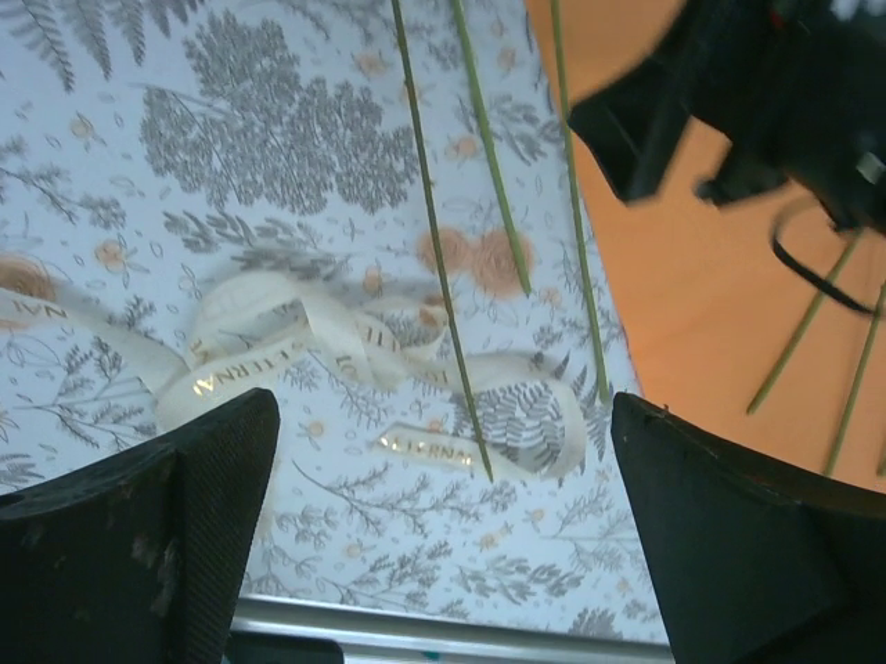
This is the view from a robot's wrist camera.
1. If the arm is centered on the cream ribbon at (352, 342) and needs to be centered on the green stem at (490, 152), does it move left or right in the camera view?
right
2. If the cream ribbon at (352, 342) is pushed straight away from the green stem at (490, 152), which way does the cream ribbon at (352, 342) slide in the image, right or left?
left
